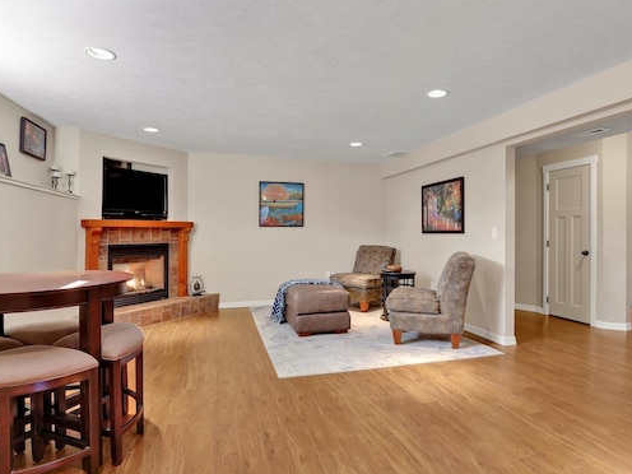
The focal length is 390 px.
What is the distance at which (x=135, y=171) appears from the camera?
549 centimetres

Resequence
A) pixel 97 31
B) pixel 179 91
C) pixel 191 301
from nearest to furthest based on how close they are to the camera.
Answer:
pixel 97 31
pixel 179 91
pixel 191 301

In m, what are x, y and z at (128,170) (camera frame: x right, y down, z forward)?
(-2.53, -0.91, 5.40)

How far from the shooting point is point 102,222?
4.97 meters

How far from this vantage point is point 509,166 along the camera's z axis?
4.07 m

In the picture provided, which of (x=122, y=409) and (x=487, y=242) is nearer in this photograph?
(x=122, y=409)

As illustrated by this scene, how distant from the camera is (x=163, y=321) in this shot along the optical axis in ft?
17.5

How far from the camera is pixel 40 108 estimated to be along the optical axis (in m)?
4.13

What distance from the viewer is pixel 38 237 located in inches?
157

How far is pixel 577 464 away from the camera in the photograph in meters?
1.93

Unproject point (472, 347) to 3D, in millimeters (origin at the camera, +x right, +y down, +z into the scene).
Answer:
(1634, 1145, 4002)

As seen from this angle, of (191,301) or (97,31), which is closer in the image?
(97,31)

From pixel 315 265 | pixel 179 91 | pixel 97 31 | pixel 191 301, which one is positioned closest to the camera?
pixel 97 31

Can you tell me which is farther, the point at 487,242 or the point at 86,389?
the point at 487,242

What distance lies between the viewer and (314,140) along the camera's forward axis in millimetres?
5244

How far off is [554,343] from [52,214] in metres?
5.52

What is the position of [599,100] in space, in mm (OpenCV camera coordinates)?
(2172, -1051, 2830)

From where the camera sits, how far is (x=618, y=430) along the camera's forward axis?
2244 millimetres

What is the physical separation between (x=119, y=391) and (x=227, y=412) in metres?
0.81

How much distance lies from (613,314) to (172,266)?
600 centimetres

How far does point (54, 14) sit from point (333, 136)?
3.24 metres

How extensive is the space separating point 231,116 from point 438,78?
2.22 meters

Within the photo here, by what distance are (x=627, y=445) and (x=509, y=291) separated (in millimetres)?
2085
